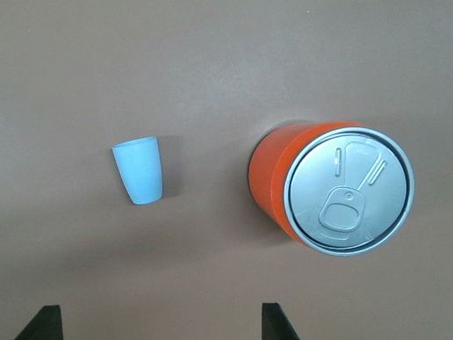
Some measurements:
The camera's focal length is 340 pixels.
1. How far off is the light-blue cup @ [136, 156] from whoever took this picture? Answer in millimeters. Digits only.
562
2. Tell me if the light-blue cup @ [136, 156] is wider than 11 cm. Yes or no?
No
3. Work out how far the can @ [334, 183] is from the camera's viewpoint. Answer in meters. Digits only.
0.423
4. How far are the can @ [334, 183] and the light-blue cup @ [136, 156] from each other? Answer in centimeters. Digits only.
30.3
